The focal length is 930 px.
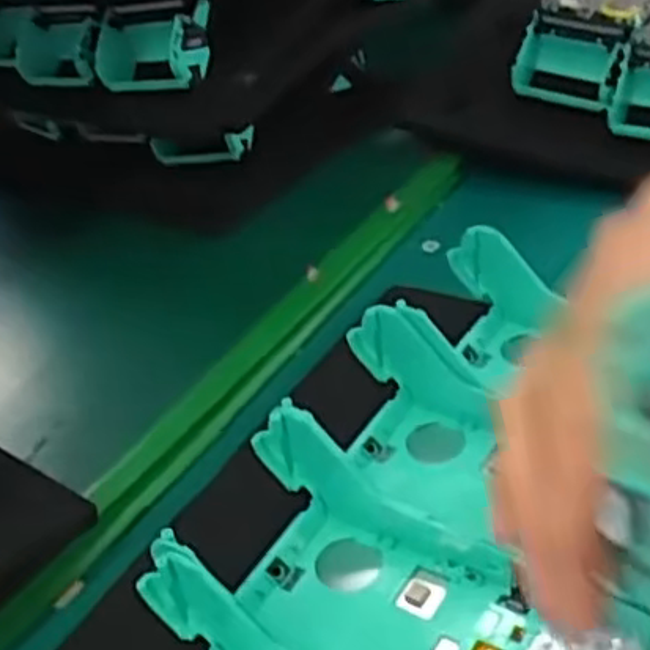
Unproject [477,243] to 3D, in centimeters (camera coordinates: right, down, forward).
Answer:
(7.8, -4.2, 46.9)

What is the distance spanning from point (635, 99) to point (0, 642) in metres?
0.49

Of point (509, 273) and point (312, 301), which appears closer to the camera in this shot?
point (509, 273)

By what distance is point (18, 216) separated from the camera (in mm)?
706

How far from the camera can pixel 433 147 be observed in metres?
0.65

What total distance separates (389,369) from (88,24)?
12.46 inches

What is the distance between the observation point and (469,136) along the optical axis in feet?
2.10

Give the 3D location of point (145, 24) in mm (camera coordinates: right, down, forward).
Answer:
(-114, -191, 586)

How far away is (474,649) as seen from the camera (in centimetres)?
33.8

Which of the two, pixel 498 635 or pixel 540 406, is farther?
pixel 498 635

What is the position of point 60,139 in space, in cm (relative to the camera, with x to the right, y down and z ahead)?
(-20.7, -14.5, 72.1)

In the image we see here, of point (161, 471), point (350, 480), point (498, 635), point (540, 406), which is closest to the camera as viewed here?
point (540, 406)

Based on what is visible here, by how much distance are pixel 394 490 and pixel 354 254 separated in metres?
0.21

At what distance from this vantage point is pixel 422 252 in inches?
23.23

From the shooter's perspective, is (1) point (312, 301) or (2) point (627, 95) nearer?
(1) point (312, 301)

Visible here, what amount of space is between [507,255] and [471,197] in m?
0.15

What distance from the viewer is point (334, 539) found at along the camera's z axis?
15.40 inches

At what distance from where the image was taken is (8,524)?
1.273 ft

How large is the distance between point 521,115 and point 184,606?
436 millimetres

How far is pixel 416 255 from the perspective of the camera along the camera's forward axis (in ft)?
1.93

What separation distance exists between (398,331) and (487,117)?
0.28 m

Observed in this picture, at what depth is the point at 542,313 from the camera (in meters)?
0.48

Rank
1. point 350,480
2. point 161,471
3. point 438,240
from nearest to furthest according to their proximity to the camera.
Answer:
point 350,480 < point 161,471 < point 438,240
